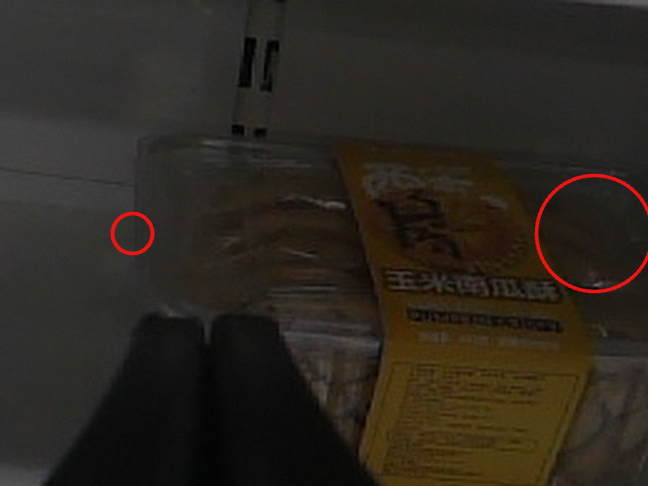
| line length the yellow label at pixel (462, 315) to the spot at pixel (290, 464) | 35.9 cm |
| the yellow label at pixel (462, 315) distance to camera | 44.6 cm |
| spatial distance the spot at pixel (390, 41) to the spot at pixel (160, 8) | 11.6 cm |
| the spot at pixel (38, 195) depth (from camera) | 64.7 cm |
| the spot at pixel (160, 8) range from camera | 60.0 cm |
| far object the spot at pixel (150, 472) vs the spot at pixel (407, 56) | The spot at pixel (407, 56) |
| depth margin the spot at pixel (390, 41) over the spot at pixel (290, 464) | 52.2 cm |
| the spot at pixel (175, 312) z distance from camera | 43.6 cm |
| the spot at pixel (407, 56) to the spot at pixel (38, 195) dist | 20.8 cm |
